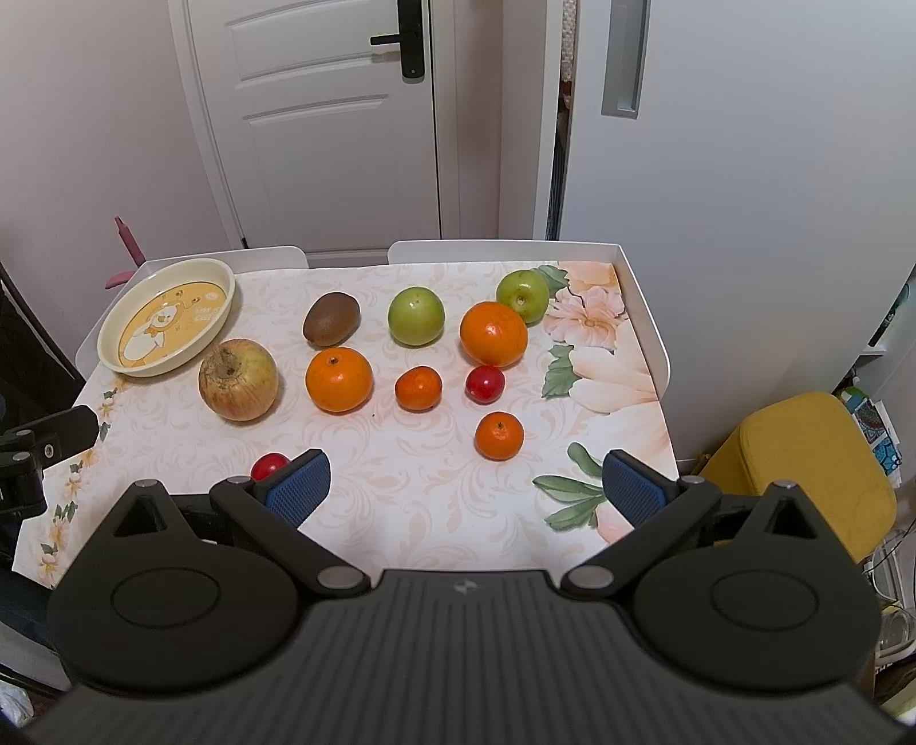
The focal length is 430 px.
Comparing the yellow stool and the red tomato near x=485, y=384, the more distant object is the yellow stool.
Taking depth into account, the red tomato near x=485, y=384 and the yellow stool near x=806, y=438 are 765 millimeters apart.
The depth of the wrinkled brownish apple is 315 millimeters.
